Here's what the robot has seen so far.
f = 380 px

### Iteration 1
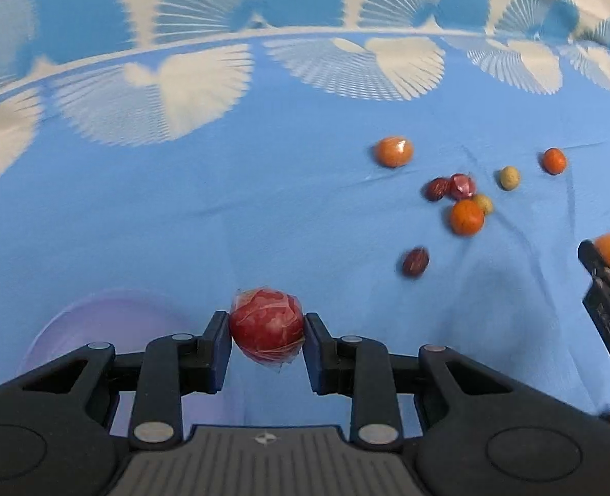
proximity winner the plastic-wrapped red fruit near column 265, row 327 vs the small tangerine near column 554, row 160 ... the plastic-wrapped red fruit
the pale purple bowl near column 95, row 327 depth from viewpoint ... 11.8 inches

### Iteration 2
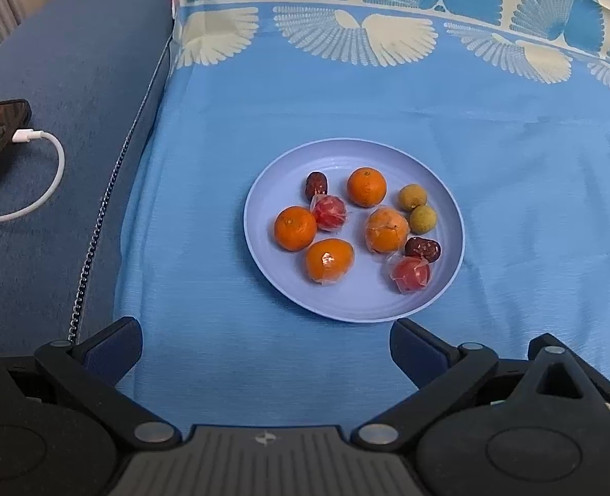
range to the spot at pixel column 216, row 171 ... 15.4 inches
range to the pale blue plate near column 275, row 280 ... 12.0 inches
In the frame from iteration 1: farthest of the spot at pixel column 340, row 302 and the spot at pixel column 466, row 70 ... the spot at pixel column 466, row 70
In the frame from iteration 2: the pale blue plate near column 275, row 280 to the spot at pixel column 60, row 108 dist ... 9.1 inches
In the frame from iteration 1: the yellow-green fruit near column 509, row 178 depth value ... 16.3 inches
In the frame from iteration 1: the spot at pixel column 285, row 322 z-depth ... 5.3 inches
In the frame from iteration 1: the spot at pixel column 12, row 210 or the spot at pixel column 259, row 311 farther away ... the spot at pixel column 12, row 210
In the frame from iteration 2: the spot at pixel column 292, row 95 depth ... 18.3 inches
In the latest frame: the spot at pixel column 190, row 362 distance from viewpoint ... 11.0 inches
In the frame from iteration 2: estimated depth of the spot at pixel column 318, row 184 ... 14.2 inches
